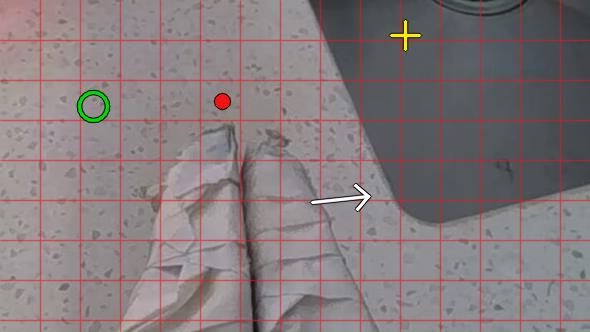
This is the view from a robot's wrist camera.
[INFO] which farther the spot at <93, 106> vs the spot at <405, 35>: The spot at <405, 35>
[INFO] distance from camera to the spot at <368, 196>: 30 cm
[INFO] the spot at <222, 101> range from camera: 31 cm
